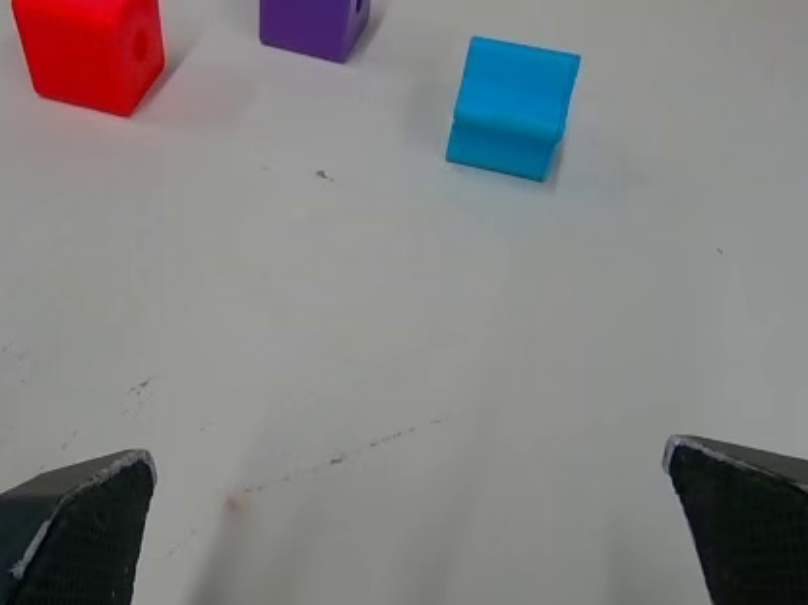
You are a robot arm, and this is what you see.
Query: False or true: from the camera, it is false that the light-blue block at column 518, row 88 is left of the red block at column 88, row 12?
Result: True
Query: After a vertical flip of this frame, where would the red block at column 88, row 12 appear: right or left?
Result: Left
